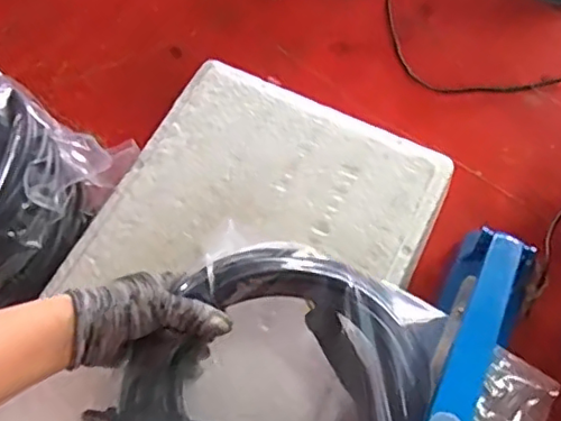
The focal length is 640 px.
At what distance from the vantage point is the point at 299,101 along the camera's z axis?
0.634 metres

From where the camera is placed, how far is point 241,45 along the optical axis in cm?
73.4

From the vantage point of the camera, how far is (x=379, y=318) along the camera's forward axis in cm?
50.3

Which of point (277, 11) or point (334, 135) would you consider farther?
point (277, 11)

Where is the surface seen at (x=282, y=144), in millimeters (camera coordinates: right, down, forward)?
(2, -64, 615)

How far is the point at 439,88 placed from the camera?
27.51 inches

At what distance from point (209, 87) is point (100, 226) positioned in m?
0.171

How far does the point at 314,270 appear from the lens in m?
0.507

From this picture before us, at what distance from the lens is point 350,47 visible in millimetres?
718

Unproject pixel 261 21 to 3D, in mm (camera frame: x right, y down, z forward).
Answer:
(-22, -220, 739)

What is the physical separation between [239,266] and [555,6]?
1.574ft

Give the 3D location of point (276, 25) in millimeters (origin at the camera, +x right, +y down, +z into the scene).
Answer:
(-5, -215, 734)

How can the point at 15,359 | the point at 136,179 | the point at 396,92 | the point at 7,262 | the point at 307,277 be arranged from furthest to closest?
the point at 396,92 > the point at 136,179 > the point at 7,262 > the point at 307,277 > the point at 15,359

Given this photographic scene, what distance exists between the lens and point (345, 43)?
2.358 feet

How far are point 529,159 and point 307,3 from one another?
1.006 feet

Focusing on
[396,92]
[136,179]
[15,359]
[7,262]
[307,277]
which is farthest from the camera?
[396,92]

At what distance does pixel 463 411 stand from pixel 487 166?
314 millimetres

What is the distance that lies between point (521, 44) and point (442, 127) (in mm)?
132

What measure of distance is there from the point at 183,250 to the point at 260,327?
0.334 feet

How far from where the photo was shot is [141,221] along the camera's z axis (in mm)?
600

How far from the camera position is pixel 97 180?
2.077ft

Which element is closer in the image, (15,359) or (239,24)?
(15,359)

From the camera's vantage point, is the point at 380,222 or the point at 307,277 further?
the point at 380,222
